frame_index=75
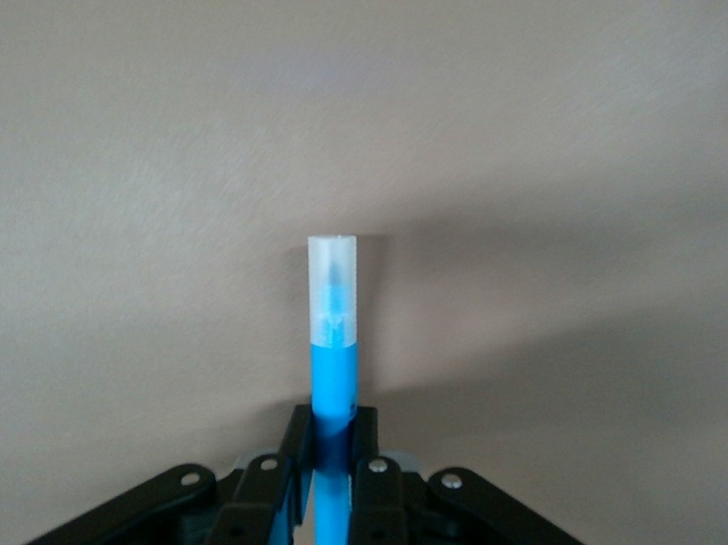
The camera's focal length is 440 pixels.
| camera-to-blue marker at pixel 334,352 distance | 0.14 m |
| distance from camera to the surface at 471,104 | 0.15 m |
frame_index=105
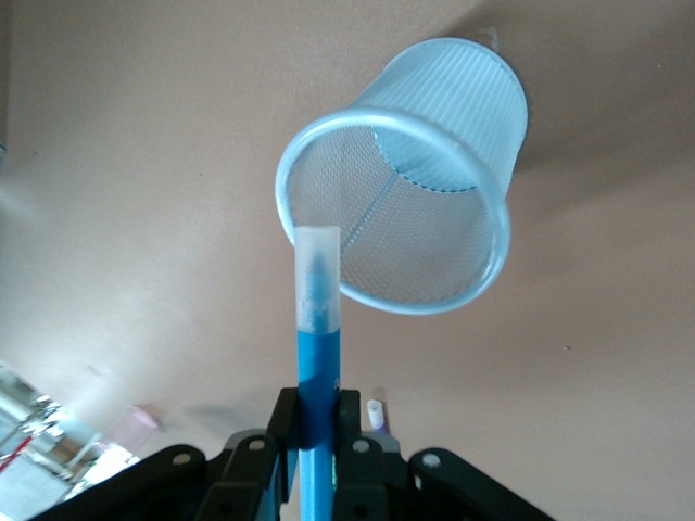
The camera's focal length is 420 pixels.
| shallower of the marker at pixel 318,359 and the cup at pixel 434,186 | the marker |
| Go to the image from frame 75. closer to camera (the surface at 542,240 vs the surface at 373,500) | the surface at 373,500 |
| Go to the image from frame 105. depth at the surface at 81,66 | 0.30 m |
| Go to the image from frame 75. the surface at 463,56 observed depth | 0.15 m |
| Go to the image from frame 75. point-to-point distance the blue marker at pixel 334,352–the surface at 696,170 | 0.14 m |
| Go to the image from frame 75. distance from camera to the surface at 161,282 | 0.17 m |
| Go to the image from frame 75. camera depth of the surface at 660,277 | 0.16 m |
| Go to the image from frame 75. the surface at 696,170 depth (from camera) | 0.15 m |
